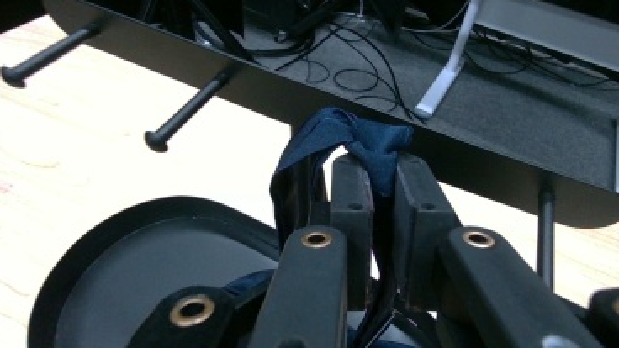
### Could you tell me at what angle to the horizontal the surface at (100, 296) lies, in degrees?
Approx. 1 degree.

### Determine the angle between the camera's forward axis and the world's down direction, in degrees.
Approx. 40 degrees.

